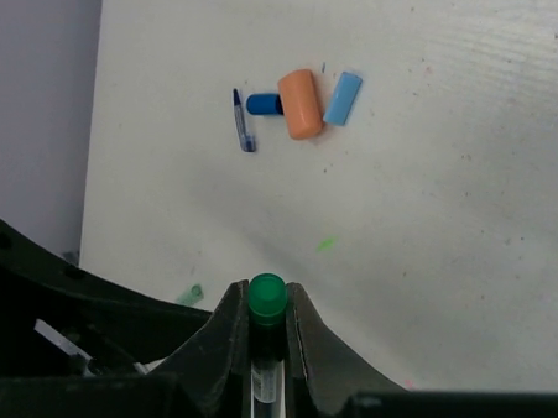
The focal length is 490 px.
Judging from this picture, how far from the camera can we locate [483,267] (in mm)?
236

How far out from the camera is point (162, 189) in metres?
0.464

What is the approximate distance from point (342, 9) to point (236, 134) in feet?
0.413

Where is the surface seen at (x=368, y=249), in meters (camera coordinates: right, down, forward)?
(0.052, 0.024, 0.287)

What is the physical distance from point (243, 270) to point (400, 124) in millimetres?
176

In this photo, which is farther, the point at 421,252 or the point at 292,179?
the point at 292,179

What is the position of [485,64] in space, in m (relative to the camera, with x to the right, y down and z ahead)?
(0.097, -0.068, 0.227)

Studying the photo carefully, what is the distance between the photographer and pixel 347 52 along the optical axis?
11.27 inches

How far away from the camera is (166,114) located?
44.9cm

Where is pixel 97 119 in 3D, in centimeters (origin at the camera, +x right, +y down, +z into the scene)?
(-21.5, -10.6, 56.8)

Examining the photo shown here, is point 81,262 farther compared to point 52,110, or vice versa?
point 81,262

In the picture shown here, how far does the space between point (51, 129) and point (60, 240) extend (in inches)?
6.34

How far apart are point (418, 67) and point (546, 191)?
0.089m

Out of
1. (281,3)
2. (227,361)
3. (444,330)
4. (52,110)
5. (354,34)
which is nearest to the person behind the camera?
(227,361)

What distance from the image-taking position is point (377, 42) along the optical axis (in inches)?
10.62

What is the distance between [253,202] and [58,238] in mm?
416

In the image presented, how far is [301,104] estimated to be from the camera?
0.296 metres

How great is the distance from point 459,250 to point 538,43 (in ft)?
0.333

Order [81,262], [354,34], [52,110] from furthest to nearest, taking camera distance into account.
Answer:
[81,262] → [52,110] → [354,34]

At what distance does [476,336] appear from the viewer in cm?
24.2

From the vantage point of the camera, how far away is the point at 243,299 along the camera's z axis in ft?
0.399

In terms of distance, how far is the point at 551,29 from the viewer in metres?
0.204

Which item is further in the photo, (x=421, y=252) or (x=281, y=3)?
(x=281, y=3)
